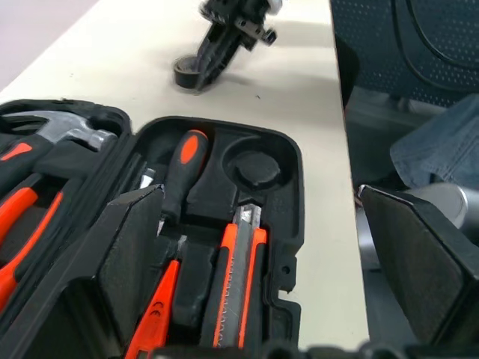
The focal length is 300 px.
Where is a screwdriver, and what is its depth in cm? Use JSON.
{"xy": [187, 161], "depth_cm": 23.4}
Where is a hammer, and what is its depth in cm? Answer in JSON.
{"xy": [63, 125], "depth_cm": 25.7}
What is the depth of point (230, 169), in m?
0.241
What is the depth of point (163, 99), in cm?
30.3
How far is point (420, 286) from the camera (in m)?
0.072
